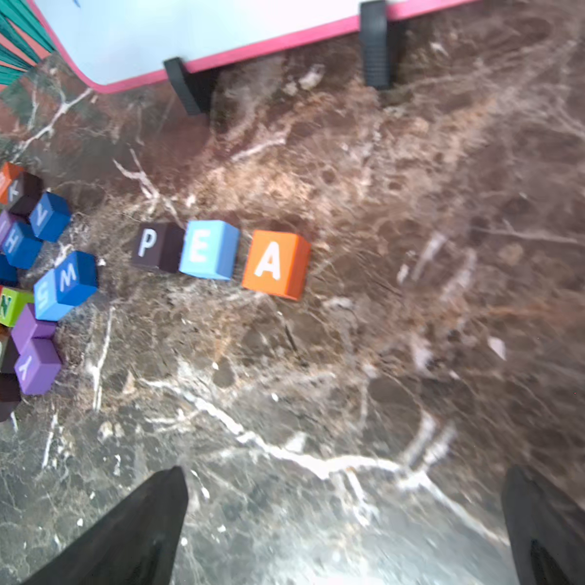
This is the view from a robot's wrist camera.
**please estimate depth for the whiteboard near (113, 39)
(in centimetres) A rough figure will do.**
I'd estimate 22 cm.

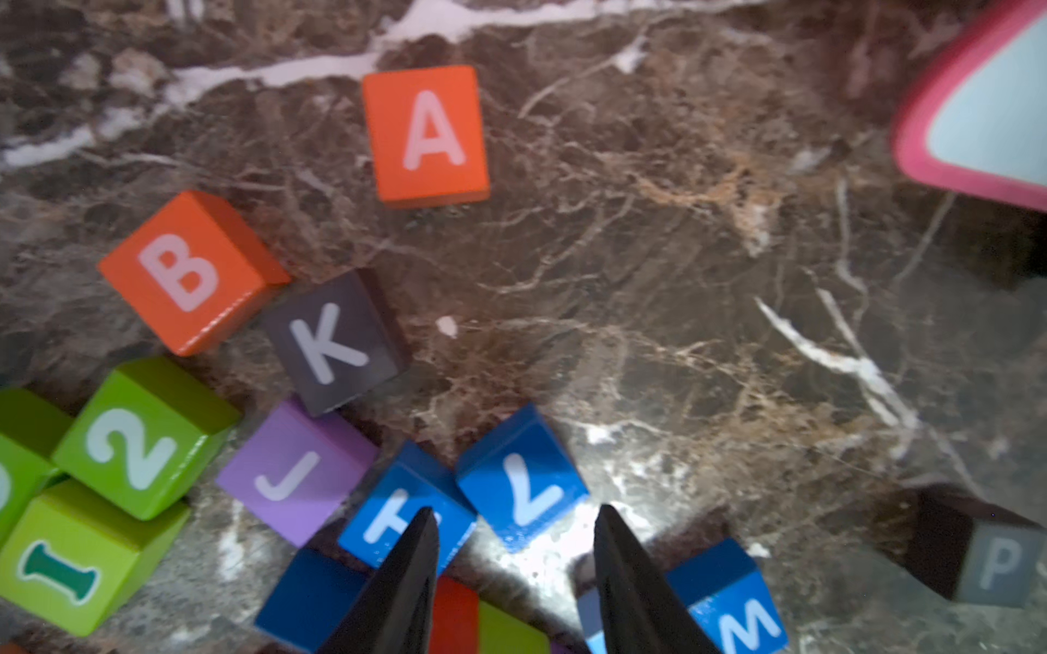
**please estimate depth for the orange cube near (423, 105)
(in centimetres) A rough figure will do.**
I'd estimate 10 cm.

